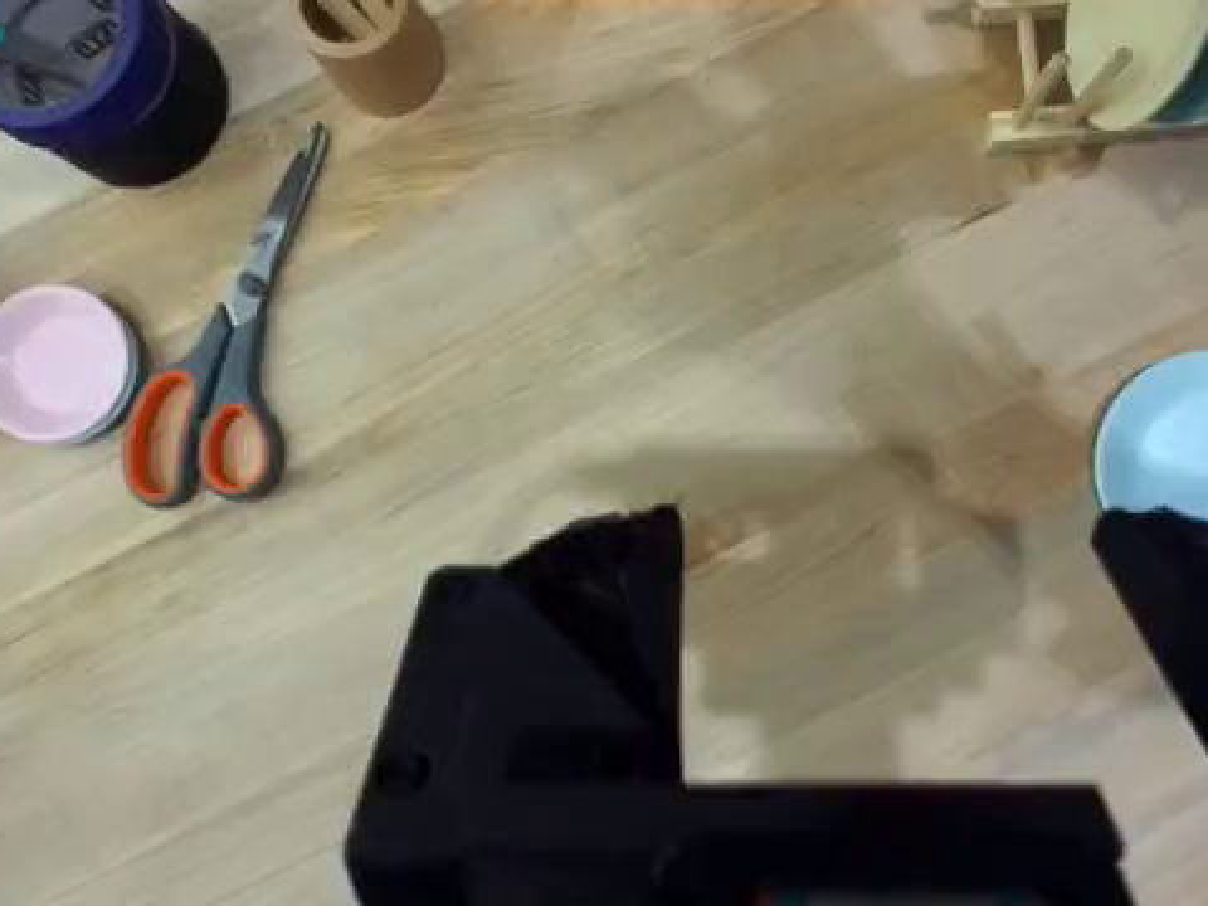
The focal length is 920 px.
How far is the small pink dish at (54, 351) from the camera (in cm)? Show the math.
True size ≈ 7.9 cm
Opposite edges: (52, 285), (52, 441)
Size in pixels = 441 - 285 = 156 px
Depth = focal length · true size / size in pixels = 920 · 7.9 / 156 = 46.6 cm
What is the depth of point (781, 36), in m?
0.47
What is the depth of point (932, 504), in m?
0.45
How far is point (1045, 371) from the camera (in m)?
0.45
